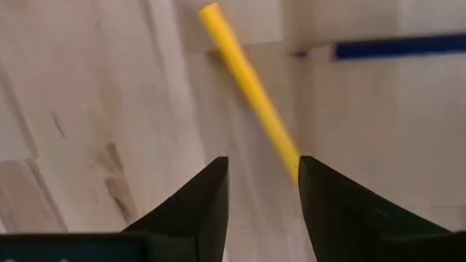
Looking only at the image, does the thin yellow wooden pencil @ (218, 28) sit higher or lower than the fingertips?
The thin yellow wooden pencil @ (218, 28) is higher in the image.

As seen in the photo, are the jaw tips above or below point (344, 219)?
The jaw tips appear above point (344, 219) in the photo.

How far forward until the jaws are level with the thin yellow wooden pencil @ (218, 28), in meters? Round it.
Roughly 0.03 m ahead of the tips.

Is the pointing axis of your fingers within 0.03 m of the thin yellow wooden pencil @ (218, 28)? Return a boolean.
False

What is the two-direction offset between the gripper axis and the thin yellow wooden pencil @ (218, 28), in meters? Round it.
It's 0.02 m left and 0.05 m up.

